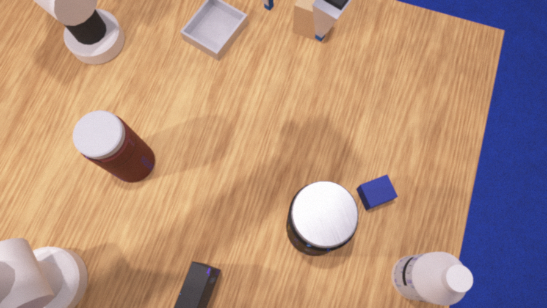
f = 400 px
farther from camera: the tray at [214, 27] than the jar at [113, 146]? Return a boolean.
True
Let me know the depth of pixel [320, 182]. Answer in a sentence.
The depth is 50.3 centimeters.
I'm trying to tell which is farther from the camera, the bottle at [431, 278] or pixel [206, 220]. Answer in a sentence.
Pixel [206, 220] is the more distant one.
